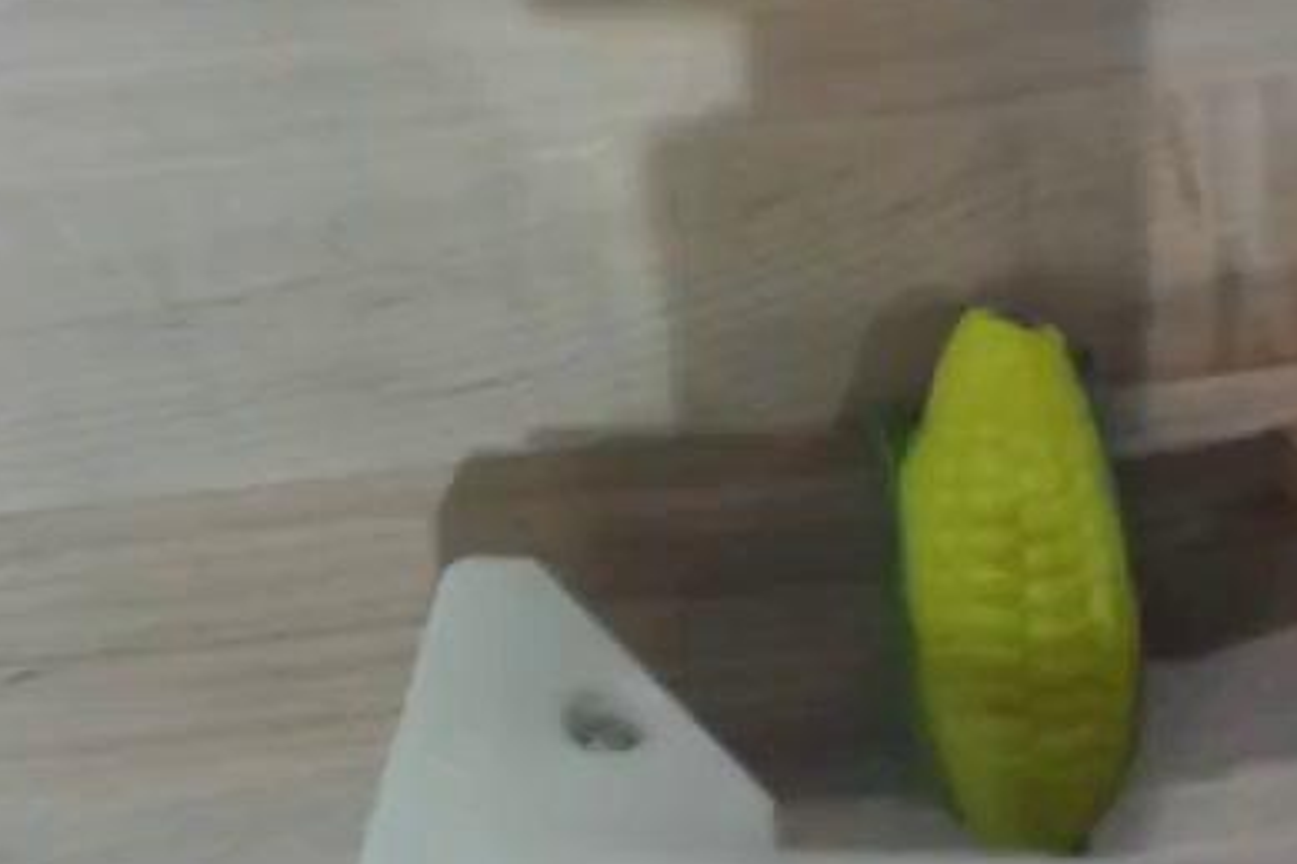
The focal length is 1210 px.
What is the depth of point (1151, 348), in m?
0.19
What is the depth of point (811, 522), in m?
0.19
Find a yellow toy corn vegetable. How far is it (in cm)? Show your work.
Location: (1015, 555)
Edge pixels: (905, 597), (1127, 566)
Size in the image = sqrt((1127 - 905)^2 + (597 - 566)^2) = 224 px
Actual size ≈ 3.1 cm
Distance = focal length * actual size / size in the image = 1210 * 3.1 / 224 = 16.7 cm
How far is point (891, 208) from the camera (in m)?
0.18
